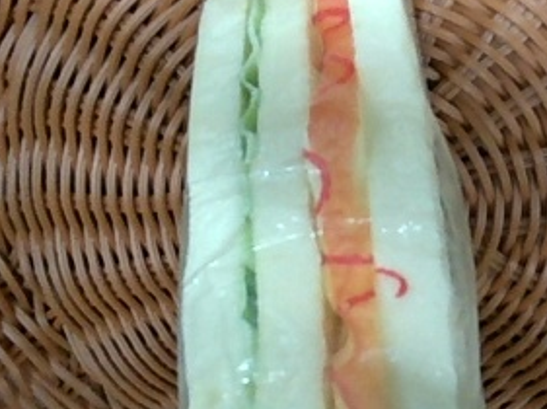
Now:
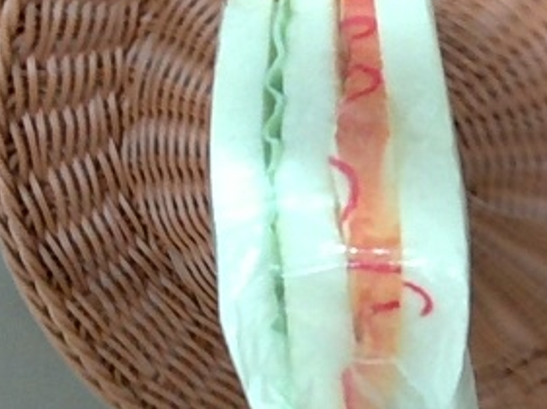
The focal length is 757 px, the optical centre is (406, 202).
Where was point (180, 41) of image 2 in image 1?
[76, 27]
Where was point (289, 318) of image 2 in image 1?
moved
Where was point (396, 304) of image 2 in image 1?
moved
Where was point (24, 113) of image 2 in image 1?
out of view
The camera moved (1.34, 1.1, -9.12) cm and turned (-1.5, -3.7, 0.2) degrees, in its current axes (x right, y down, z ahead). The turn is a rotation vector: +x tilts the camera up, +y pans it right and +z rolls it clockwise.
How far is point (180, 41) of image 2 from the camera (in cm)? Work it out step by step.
Same point in image 1: (76, 27)
Lens distortion: small
Without the rotation = (76, 27) rotated by (1.5, 3.7, -0.2) degrees = (130, 12)
Shift in x = 130 − 180 = -50 px
Pixels from centre = 130 − 406 = -276 px
Depth = (focal length × move right − pixels from centre × move ahead) / shift = (757 × 1.34 − (-276) × (-9.12)) / (-50) = (1014.38 − 2517.12) / (-50) = -1502.74 / (-50) = 30.1 cm
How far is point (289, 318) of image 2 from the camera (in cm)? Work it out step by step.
Same point in image 1: it moved, so can't triangulate
Depth by eye ≈ 13.6 cm
